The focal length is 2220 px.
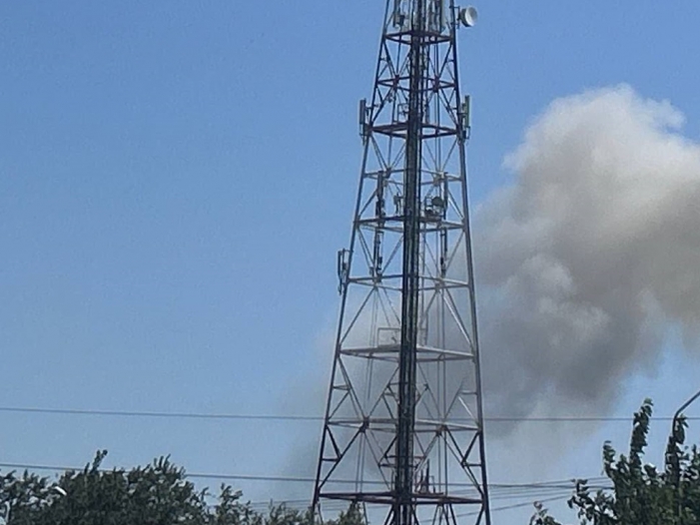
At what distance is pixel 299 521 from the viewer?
245 ft

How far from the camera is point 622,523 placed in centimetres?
3958

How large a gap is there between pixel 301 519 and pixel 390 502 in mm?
4760

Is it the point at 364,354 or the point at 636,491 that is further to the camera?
the point at 364,354

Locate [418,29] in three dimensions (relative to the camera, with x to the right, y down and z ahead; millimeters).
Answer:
(2221, -7515, 71590)

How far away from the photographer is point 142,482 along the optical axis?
64.0 metres

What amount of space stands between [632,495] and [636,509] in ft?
1.67

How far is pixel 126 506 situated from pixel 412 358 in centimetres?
1179

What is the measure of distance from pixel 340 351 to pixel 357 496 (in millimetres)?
5045

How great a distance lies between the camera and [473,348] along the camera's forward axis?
70.2 meters

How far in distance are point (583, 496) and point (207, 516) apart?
31.7 metres

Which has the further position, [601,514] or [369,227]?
[369,227]

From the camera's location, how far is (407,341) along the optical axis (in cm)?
7058

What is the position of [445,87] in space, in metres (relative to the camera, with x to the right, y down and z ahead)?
(3.10, -5.66, 71.79)

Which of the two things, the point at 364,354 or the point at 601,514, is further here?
the point at 364,354

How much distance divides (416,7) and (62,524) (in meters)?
20.7

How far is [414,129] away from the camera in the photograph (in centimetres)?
7146

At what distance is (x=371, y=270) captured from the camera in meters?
71.3

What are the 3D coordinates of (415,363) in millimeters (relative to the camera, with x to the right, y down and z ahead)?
(2102, 3233, 70837)

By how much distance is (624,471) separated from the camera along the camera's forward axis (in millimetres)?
41021

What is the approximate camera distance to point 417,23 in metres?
71.7
